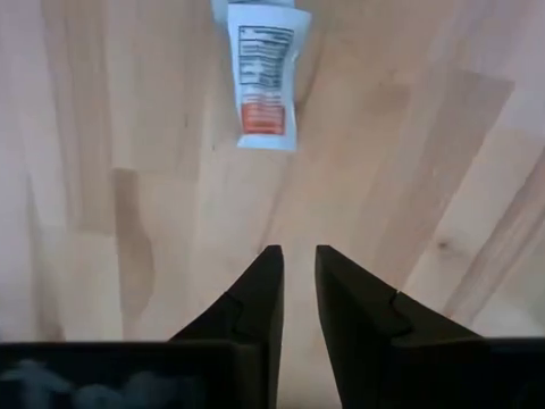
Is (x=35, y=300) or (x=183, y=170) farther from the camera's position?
(x=35, y=300)

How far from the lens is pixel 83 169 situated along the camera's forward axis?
19.6 centimetres

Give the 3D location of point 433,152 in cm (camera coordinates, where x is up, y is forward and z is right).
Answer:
(2.6, 18.3, 7.9)

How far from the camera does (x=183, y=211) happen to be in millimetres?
210

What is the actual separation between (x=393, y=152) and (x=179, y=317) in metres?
0.186

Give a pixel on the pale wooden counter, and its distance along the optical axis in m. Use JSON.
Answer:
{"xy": [443, 148], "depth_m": 0.181}

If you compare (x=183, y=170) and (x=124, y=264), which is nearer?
(x=183, y=170)

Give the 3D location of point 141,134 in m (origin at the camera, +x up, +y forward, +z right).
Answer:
(0.034, 0.183, -0.065)

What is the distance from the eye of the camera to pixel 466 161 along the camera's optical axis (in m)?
0.184

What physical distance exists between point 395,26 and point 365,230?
0.352 ft

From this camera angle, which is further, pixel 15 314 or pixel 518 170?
pixel 15 314

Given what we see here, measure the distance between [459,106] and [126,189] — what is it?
17.2cm

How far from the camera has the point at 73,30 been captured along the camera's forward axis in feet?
0.506

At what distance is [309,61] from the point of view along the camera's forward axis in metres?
0.160

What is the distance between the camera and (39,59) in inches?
6.36

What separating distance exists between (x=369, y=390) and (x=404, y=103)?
13.5 centimetres

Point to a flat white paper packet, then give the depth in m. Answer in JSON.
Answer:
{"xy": [261, 69], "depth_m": 0.156}

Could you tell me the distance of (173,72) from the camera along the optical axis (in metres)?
0.163

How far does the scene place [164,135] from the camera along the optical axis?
18.2 centimetres
